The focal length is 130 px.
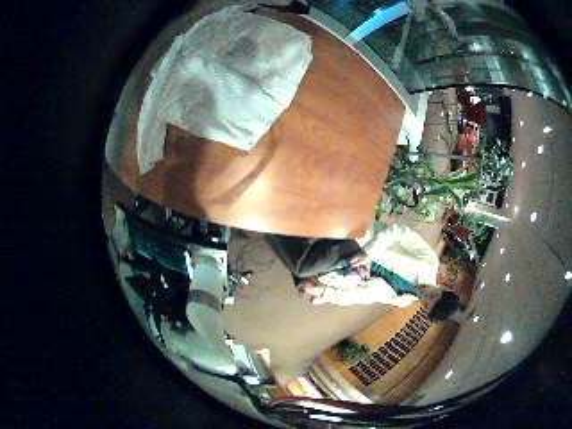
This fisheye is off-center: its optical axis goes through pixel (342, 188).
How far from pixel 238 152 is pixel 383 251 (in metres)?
0.856

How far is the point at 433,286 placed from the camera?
58.7 centimetres

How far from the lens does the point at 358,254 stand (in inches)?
27.87

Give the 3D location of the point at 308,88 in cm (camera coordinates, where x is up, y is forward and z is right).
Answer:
(25.2, 28.1, -8.7)

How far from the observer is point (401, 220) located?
7.339 feet

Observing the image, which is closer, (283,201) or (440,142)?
(283,201)

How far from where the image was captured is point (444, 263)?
12.908 ft

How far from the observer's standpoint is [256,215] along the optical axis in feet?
0.925

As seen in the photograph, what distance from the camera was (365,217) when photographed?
498mm

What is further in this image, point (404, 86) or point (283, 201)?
point (404, 86)

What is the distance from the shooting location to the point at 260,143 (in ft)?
0.840

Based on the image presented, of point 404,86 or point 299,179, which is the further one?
point 404,86

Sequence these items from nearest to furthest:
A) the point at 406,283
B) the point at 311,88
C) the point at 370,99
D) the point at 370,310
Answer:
the point at 311,88
the point at 370,99
the point at 406,283
the point at 370,310

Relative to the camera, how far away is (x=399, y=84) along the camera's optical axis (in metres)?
0.809

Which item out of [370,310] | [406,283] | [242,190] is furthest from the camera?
[370,310]

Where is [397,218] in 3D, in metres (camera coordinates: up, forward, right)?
(-0.524, 2.206, 0.947)

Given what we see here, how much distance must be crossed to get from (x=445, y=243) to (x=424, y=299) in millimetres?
5288

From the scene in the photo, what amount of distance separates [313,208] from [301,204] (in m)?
0.039

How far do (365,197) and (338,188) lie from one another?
0.123 metres

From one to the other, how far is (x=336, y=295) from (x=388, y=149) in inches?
32.93

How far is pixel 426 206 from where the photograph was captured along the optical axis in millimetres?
824

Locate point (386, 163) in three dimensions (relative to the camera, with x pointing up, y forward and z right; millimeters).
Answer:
(98, 503, 170)

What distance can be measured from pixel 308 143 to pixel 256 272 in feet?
4.383
